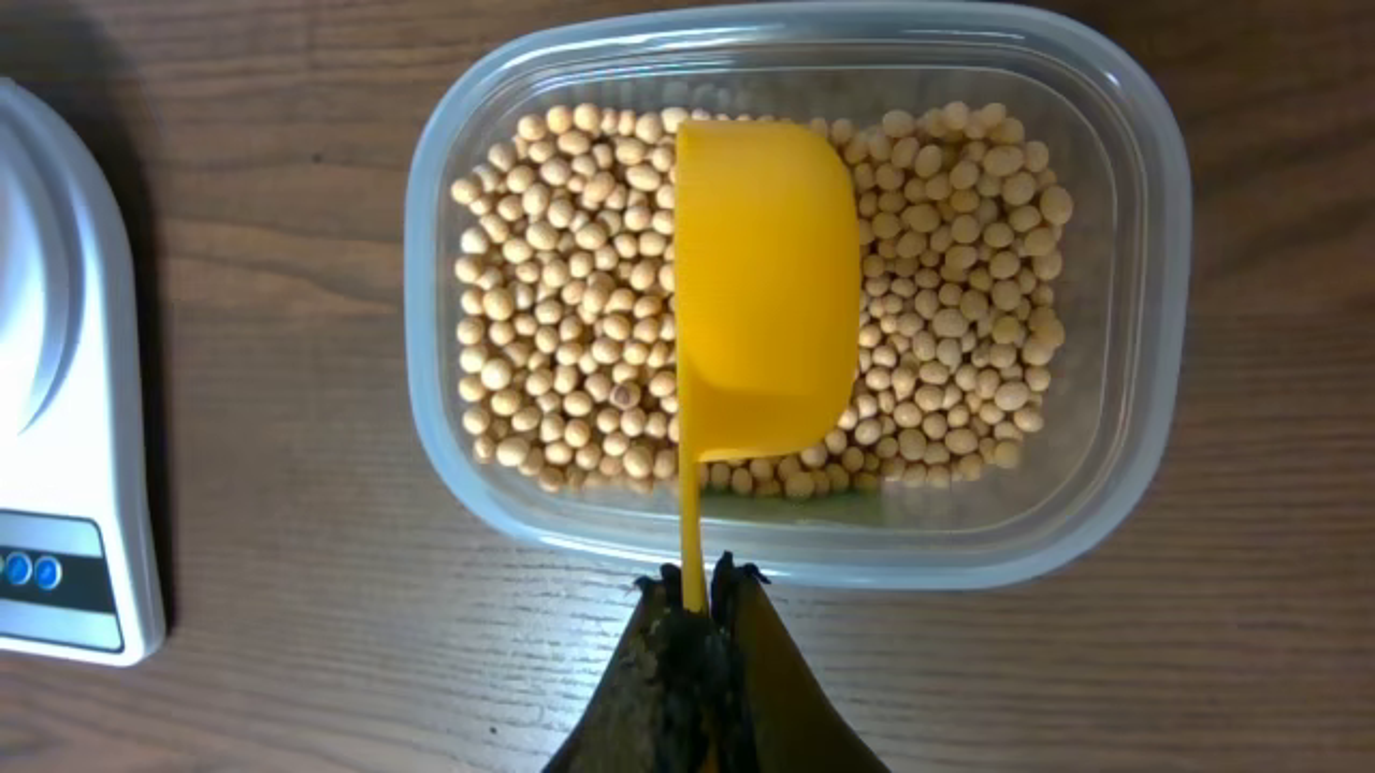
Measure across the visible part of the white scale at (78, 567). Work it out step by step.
True size ≈ 19.1 cm
Edges: (82, 147), (82, 660)
Size in pixels = 660 - 147 = 513 px
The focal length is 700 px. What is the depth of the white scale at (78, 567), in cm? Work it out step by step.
Depth = focal length * true size / size in pixels = 700 * 19.1 / 513 = 26.1 cm
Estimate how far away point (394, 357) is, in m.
0.24
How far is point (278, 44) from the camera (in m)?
0.24
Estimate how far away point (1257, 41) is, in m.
0.18
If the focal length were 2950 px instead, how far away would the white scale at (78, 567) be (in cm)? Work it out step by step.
Depth = focal length * true size / size in pixels = 2950 * 19.1 / 513 = 109.8 cm
